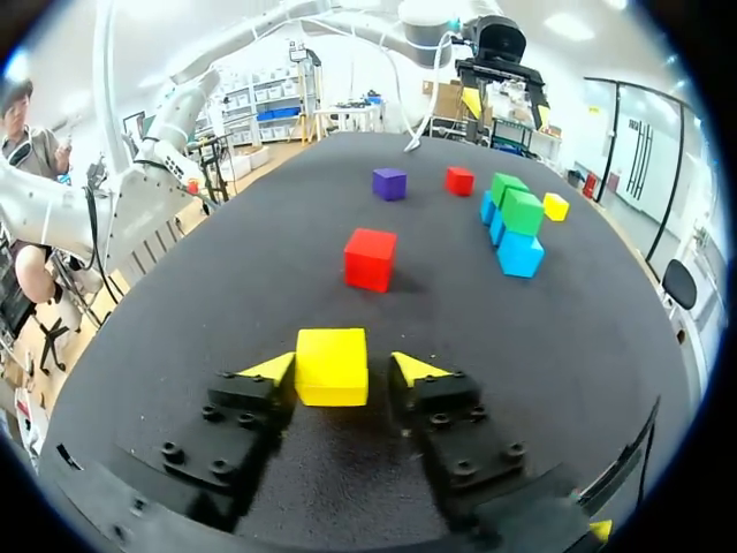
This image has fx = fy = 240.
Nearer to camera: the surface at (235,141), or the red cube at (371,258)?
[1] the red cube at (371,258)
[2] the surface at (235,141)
1
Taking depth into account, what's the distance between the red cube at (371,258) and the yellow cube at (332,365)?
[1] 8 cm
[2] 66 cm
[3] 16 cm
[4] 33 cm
1
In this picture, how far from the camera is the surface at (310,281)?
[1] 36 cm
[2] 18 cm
2
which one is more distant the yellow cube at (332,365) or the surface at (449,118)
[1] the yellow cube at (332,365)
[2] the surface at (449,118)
2
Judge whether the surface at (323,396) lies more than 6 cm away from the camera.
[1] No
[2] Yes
2
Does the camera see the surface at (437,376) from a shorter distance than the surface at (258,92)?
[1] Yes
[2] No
1
